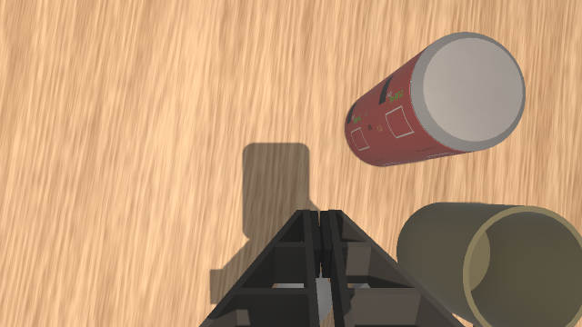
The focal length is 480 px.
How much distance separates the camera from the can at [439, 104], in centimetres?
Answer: 20.6cm.
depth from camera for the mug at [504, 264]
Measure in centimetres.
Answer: 32.1cm.
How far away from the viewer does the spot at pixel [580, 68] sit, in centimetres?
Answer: 36.1cm.
